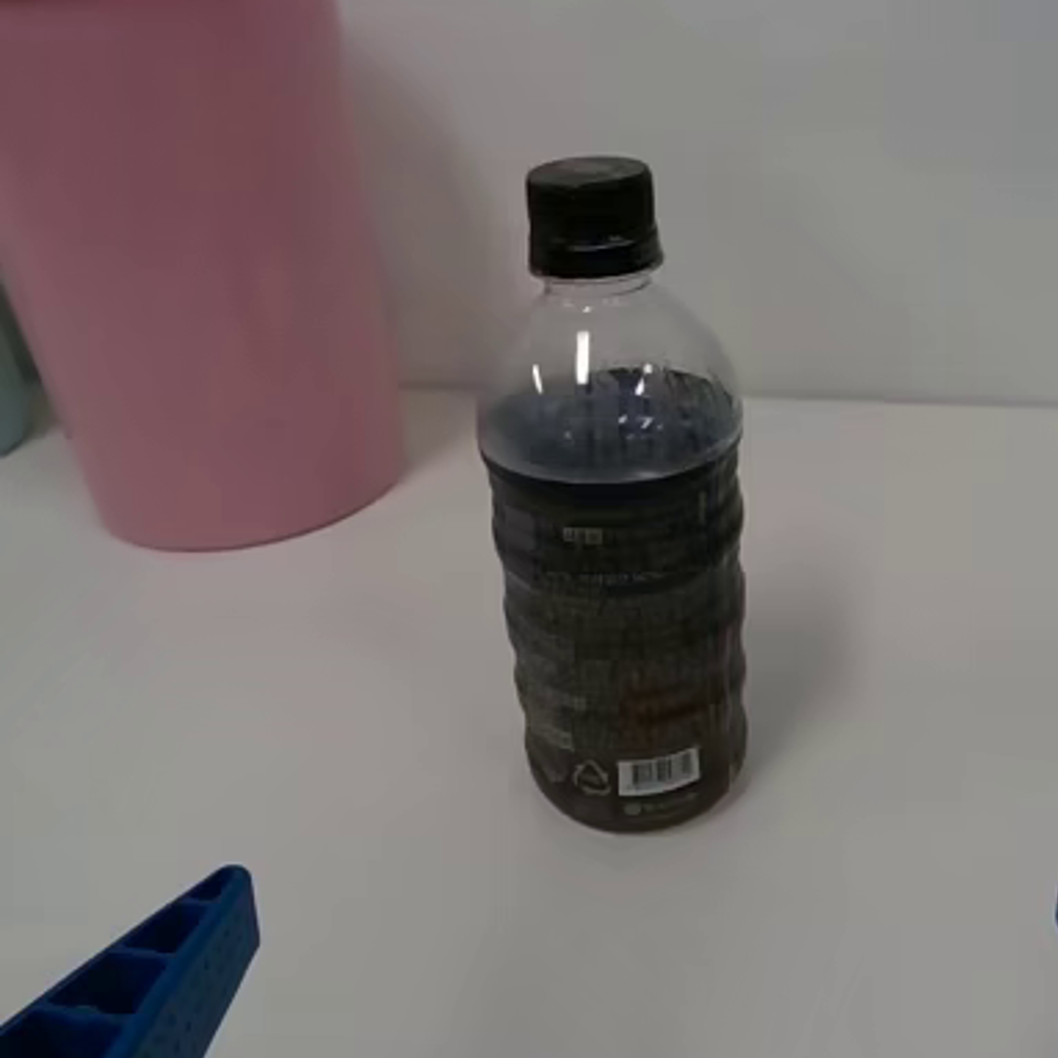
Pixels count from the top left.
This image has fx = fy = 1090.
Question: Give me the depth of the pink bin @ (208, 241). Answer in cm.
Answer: ~41.3 cm.

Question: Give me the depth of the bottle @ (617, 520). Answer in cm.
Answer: ~26.4 cm.

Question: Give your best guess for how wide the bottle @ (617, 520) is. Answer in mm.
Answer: ~65 mm.

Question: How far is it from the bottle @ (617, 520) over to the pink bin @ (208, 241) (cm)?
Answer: ~24.8 cm.

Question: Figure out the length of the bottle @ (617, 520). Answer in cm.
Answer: ~18.5 cm.

